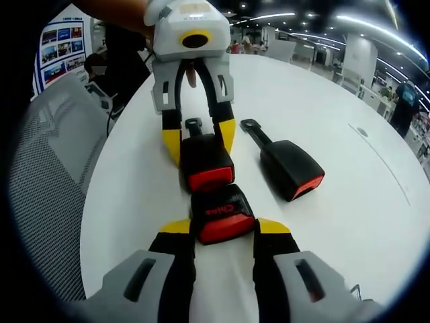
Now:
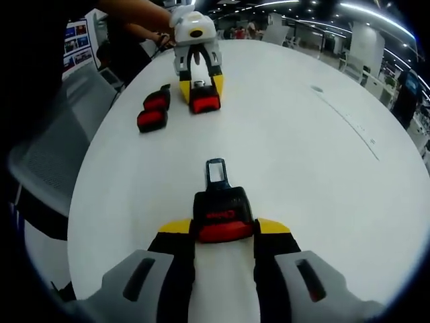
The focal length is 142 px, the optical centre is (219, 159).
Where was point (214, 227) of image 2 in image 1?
moved
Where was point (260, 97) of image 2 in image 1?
[334, 157]
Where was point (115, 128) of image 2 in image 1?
[122, 202]
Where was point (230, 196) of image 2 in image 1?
moved
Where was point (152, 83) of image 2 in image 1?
hidden
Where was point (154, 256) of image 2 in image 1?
on the gripper
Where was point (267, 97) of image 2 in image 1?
[339, 156]
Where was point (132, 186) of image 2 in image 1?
out of view
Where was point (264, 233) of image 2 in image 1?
on the gripper
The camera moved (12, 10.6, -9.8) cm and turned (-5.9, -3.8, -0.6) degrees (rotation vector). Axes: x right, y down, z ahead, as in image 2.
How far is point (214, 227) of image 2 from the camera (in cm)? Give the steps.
Same point in image 1: it moved, so can't triangulate
Estimated depth ≈ 10.2 cm
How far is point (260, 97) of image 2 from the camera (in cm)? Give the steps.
Same point in image 1: (334, 157)
Lens distortion: too large to triangulate
Estimated depth ≈ 26.5 cm
